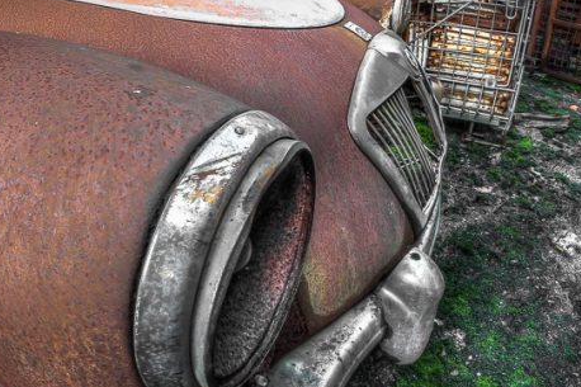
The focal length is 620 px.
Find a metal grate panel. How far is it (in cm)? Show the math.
Pixel: (406, 146)
Edge pixels: (385, 102), (430, 198)
Span in pixels = sqrt((430 - 385)^2 + (198 - 102)^2) = 106 px
Actual span: about 13.4 cm
Depth = focal length * actual span / span in pixels = 620 * 13.4 / 106 = 78.4 cm
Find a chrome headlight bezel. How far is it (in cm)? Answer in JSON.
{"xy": [218, 258], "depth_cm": 44.2}
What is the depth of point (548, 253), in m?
1.151
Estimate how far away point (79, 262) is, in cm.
44.9
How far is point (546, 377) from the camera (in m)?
0.911
